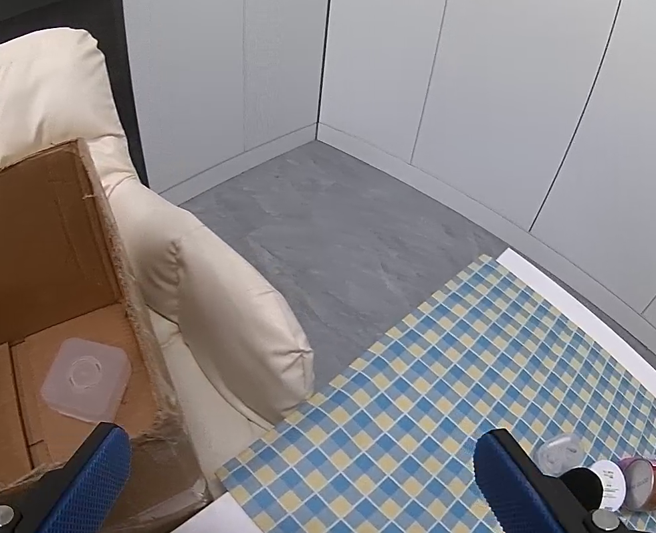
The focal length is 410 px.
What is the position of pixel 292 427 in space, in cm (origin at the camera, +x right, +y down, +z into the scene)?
(-2.8, 13.3, 32.2)

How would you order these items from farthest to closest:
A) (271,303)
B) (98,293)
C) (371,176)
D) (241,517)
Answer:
(371,176) > (98,293) > (271,303) > (241,517)

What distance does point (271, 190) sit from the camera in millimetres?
1322

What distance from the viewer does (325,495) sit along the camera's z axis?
0.922 ft

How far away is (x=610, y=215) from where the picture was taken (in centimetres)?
96.9

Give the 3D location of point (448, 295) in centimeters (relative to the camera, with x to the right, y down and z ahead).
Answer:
(13.5, 3.1, 44.7)

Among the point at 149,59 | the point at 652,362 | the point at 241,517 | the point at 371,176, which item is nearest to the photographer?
the point at 241,517

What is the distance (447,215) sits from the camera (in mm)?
1329

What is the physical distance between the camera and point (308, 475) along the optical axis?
0.290 m

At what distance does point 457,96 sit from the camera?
113.0 cm

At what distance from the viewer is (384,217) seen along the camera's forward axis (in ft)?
4.194

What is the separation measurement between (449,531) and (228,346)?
0.796 ft

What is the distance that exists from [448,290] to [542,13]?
0.895m

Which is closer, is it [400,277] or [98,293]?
[98,293]

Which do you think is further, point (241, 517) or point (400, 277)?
point (400, 277)

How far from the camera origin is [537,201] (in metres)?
1.127

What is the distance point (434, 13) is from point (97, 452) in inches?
50.68

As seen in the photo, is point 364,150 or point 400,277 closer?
point 400,277

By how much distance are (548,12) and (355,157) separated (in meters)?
0.896

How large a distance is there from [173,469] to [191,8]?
1.065 m

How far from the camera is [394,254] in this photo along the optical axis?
1.163m

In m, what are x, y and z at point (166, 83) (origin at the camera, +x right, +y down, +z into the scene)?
(-0.412, -0.494, 0.953)

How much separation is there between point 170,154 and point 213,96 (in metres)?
0.210
